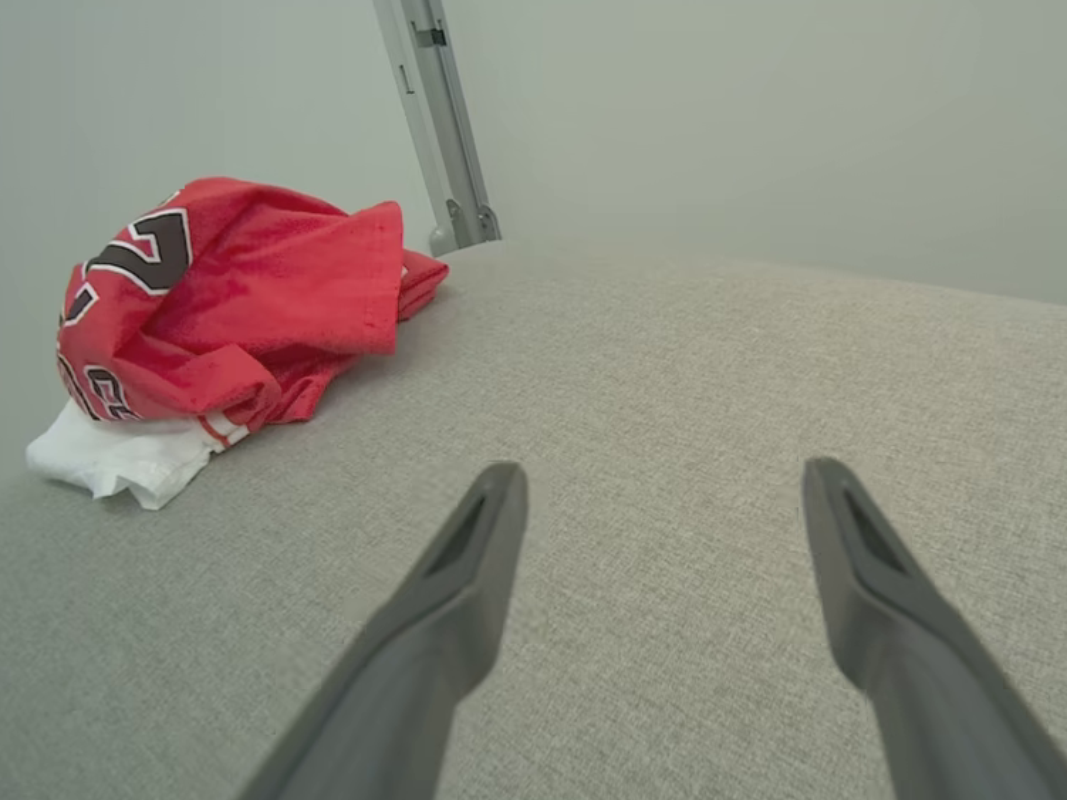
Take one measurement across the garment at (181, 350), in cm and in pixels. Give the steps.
Real size ≈ 22.4 cm
Edge pixels: (33, 468), (350, 216)
Size in pixels = √((350 - 33)² + (468 - 216)²) = 405 px
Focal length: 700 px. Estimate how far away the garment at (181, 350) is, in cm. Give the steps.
Distance from the camera = focal length · real size / size in pixels = 700 · 22.4 / 405 = 38.7 cm
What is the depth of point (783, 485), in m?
0.284
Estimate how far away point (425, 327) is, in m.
0.463
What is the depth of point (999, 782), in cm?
6.2
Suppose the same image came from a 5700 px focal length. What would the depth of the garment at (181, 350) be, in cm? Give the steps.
Distance from the camera = focal length · real size / size in pixels = 5700 · 22.4 / 405 = 315.3 cm
